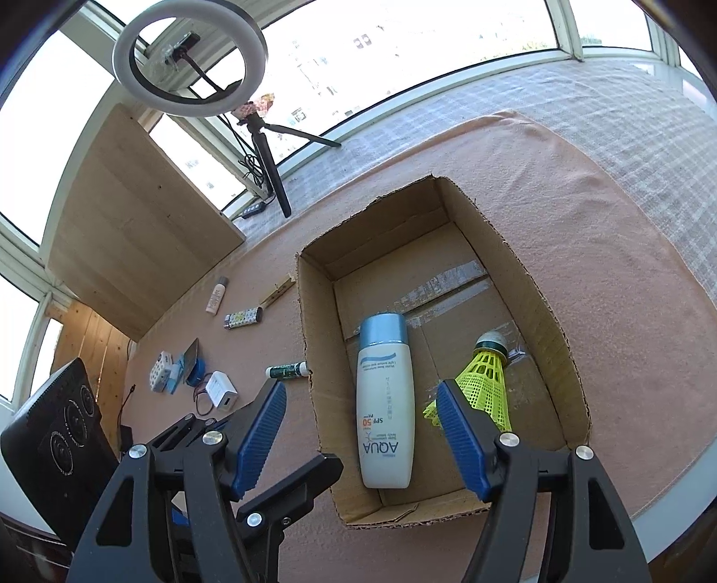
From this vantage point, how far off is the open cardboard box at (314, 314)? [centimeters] 25.0 cm, roughly.
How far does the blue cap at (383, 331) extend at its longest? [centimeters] I make the blue cap at (383, 331) about 4.0 cm.
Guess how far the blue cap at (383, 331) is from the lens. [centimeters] It's 22.7 cm away.
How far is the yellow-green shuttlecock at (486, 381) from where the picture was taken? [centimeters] Around 17.0 cm.
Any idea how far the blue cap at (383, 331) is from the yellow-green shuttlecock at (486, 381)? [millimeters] About 93 mm.
